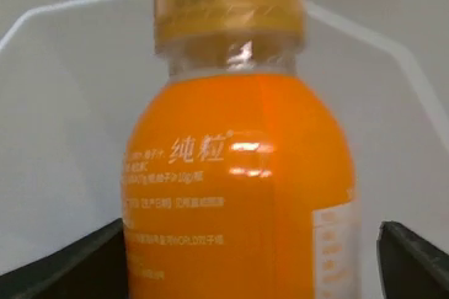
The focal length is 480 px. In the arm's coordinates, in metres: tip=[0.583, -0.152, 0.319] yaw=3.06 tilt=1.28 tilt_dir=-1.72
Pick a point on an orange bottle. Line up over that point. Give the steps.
Orange bottle: at (240, 246)
Going straight down, the gripper lands at: (256, 231)
Offset right in the picture ≈ -0.009 m
Offset up in the picture ≈ -0.014 m
Picture right, in the arm's axes = (cos(yaw), sin(yaw)) = (cos(3.06), sin(3.06)) = (-0.997, 0.082)
Picture up, in the arm's axes = (-sin(yaw), cos(yaw)) = (-0.082, -0.997)
Move = offset right * picture right + offset up * picture up = -0.009 * (-0.997, 0.082) + (-0.014) * (-0.082, -0.997) = (0.010, 0.013) m
Target = tip + move = (0.583, -0.152) + (0.010, 0.013) = (0.593, -0.139) m
Length of the move = sqrt(0.010^2 + 0.013^2) = 0.016 m
Lined up already (within 0.02 m)? 0.016 < 0.02, so yes
